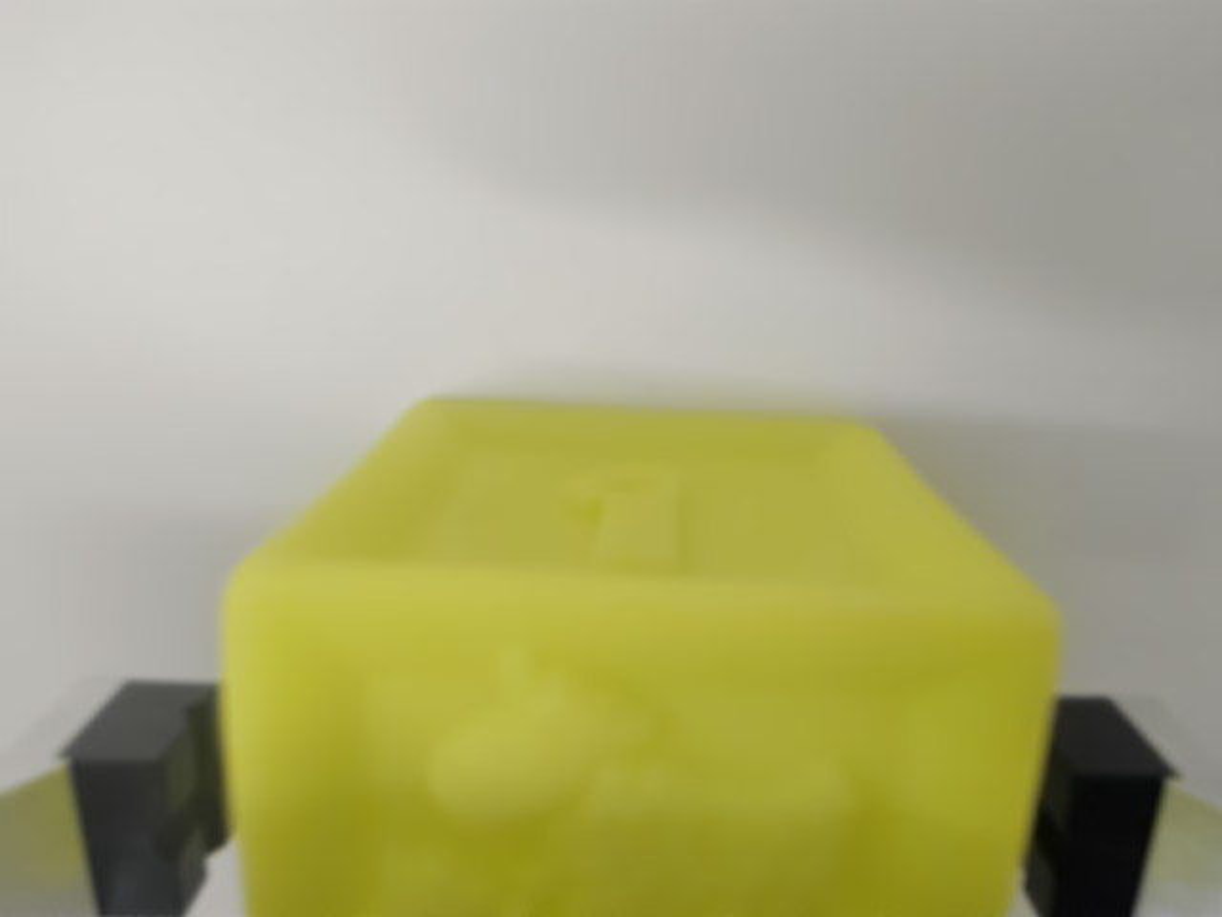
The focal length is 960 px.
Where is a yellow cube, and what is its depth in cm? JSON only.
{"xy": [579, 660], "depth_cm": 6.7}
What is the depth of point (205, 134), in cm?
10.3
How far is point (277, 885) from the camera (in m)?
0.07
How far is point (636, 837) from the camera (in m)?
0.07
